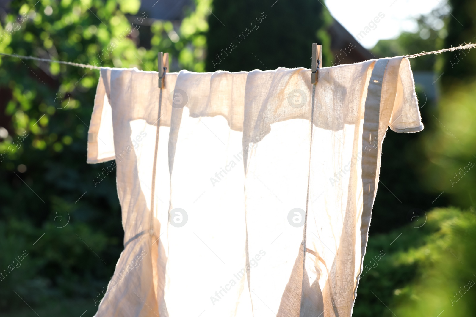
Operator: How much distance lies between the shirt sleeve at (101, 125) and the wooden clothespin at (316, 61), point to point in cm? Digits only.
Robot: 45.8
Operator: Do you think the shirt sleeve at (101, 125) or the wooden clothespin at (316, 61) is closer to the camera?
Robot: wooden clothespin
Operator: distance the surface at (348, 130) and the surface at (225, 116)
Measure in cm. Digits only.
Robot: 22.6
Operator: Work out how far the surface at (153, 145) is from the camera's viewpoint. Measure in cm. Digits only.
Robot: 109.7
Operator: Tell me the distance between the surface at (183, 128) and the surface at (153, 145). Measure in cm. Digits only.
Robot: 7.8
